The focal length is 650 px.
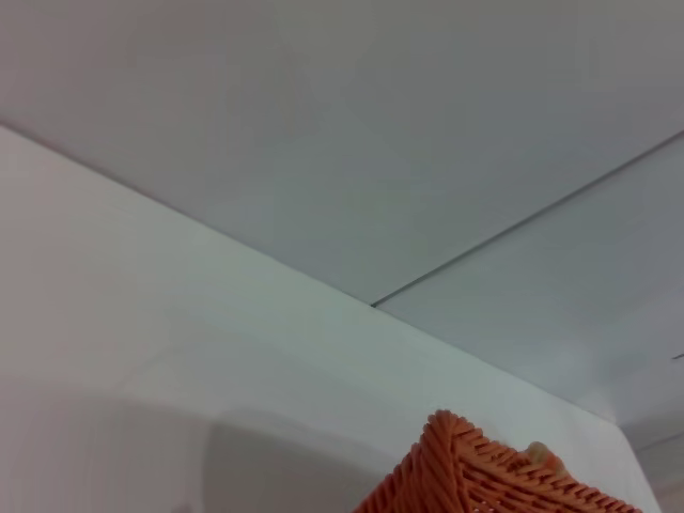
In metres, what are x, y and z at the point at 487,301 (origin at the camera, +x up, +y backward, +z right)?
(-0.032, -0.490, 0.115)

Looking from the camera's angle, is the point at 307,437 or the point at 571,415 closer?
the point at 307,437

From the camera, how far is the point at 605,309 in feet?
1.780

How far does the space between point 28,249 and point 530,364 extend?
0.487 meters

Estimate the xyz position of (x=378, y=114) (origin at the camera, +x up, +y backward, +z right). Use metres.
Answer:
(0.068, -0.308, 0.021)

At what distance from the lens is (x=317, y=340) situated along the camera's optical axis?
14.77 inches

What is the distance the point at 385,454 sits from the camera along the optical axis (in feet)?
1.212

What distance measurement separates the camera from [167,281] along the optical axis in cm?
29.7

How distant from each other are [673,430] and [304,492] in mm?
766

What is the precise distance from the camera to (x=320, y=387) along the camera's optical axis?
351mm

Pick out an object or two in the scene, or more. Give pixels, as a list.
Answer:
- basket [481, 479]

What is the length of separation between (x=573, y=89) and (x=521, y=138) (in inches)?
1.39

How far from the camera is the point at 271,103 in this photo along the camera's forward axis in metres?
0.288

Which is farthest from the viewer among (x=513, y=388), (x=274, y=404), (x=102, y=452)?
(x=513, y=388)

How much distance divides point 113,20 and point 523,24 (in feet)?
0.554

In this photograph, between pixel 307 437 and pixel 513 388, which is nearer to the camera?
pixel 307 437

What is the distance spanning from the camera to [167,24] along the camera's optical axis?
24.6 cm

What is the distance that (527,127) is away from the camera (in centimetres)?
33.9
